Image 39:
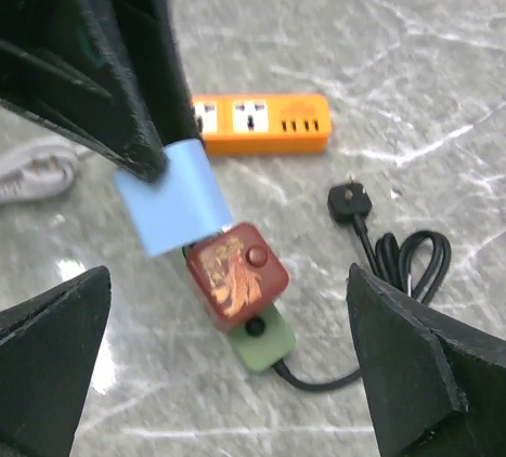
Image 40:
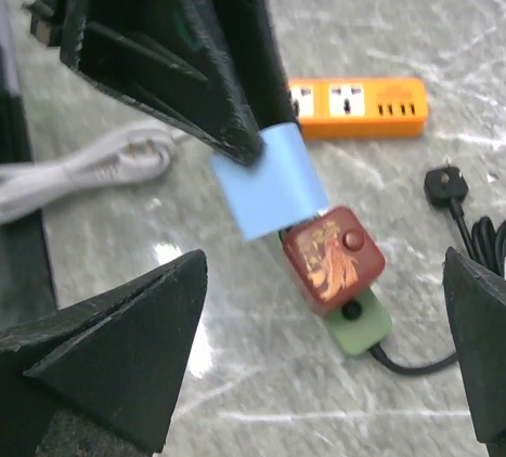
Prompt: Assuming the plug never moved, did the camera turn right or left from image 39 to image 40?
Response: left

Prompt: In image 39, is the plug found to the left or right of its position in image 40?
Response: left

